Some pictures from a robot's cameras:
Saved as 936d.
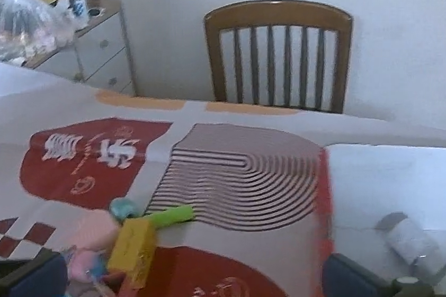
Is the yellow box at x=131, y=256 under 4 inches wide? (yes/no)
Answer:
yes
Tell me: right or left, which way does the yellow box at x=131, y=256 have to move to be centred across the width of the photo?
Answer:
right
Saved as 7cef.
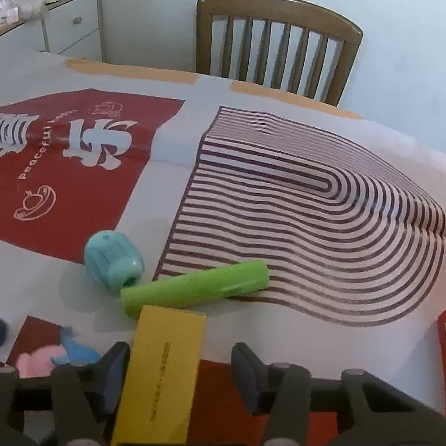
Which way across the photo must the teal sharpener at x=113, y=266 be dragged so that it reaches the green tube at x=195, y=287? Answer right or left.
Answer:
right
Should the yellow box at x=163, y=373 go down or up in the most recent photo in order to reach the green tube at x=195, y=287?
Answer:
up
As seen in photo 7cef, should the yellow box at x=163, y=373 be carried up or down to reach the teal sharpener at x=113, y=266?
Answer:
up
